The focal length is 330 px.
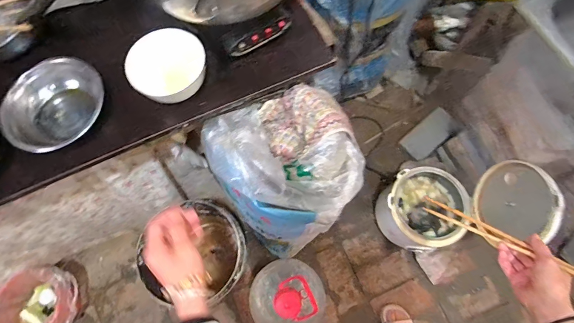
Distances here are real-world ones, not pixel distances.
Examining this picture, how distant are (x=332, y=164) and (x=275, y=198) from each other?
13.3 cm

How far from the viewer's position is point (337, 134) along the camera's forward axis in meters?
0.651

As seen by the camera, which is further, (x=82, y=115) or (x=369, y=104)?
(x=369, y=104)

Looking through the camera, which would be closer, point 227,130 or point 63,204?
point 227,130

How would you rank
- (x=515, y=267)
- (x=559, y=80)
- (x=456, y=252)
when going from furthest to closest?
(x=456, y=252), (x=559, y=80), (x=515, y=267)

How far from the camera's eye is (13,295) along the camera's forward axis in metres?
1.060

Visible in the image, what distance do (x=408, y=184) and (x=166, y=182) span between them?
0.822 m

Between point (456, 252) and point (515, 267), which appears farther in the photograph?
point (456, 252)

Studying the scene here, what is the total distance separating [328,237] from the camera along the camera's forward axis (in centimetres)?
126.2

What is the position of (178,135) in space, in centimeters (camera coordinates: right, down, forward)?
(-22.6, -5.5, 67.4)

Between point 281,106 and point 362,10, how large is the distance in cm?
41.6

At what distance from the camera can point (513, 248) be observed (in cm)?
53.6

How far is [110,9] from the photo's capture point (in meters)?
0.737

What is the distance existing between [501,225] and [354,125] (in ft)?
2.189

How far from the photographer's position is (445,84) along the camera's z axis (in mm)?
1475

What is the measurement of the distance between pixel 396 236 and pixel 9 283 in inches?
51.99

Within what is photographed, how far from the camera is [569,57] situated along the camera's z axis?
2.459ft

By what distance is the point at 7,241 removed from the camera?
2.882 feet

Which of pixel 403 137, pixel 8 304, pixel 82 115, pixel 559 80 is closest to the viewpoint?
pixel 82 115

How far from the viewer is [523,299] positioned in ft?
1.575

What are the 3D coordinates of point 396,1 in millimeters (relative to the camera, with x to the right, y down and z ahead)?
(309, -453, 938)

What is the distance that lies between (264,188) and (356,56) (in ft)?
1.958

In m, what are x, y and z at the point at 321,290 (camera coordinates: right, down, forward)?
(0.108, 0.414, 1.033)
